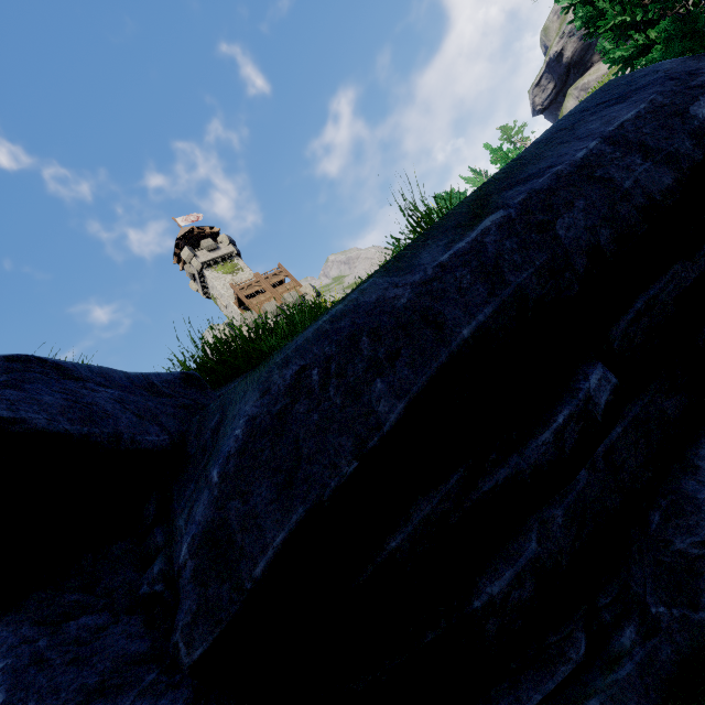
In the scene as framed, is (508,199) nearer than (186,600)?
No

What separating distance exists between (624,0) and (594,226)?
39.1 ft

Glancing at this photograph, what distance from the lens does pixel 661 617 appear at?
2.28 m

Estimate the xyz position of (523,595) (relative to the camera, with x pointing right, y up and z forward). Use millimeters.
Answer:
(970, -1375, 1995)

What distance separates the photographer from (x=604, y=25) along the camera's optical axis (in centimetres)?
908

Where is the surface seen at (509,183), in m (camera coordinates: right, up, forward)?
(1.03, 1.11, 2.32)

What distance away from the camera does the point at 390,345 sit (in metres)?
1.70

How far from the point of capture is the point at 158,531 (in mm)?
2117

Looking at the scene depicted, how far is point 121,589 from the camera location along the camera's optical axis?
174cm

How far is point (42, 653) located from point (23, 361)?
4.48ft

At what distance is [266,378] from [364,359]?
59 cm

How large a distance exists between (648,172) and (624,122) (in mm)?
543

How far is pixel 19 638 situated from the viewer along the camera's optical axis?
130 centimetres

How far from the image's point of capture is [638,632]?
2270 millimetres

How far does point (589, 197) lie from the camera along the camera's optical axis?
192cm

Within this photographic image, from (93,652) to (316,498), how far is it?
1052mm

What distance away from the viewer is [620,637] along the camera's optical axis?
229 centimetres

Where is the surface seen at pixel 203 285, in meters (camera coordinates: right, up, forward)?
(-19.40, 8.66, 45.81)

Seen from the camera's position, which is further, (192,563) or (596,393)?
(596,393)

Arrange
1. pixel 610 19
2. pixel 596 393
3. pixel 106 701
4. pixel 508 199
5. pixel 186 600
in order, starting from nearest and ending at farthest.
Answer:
pixel 106 701 < pixel 186 600 < pixel 596 393 < pixel 508 199 < pixel 610 19

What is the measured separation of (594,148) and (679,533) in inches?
102

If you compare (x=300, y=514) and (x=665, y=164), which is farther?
(x=665, y=164)

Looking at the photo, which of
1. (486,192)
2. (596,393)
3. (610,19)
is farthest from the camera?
(610,19)
